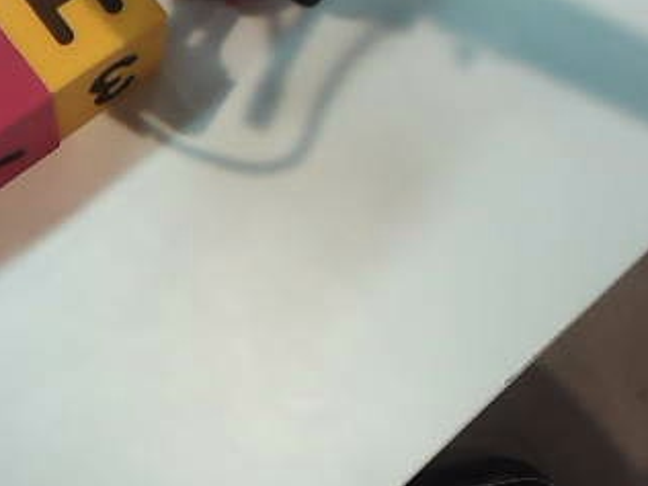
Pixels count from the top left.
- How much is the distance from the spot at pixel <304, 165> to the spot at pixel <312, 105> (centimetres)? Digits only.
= 2.5
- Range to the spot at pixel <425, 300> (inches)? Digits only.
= 14.4
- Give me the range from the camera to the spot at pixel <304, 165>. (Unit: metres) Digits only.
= 0.367
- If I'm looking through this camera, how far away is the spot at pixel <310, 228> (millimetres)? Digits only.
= 362
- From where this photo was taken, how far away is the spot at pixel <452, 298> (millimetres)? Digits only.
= 368
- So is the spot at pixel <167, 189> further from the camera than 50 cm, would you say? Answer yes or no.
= No
